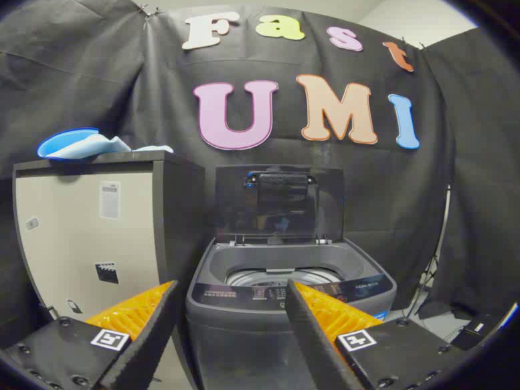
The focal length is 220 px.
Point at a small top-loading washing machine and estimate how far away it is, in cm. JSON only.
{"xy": [278, 241], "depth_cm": 55.7}
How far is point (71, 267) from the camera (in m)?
0.268
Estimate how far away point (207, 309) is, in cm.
26.5
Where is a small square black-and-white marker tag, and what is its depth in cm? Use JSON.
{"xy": [111, 340], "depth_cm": 5.5}
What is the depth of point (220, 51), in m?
0.694
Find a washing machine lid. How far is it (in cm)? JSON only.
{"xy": [278, 201], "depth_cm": 55.4}
